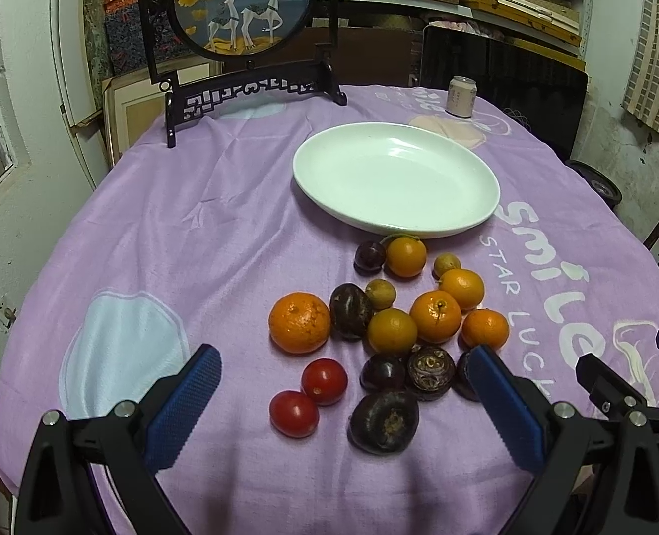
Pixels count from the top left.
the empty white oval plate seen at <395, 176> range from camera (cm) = 37.9
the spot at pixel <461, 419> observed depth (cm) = 18.0
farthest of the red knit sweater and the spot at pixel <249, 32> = can't see any red knit sweater
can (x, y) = <461, 96>
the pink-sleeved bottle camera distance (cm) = no pink-sleeved bottle in view
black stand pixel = <256, 83>
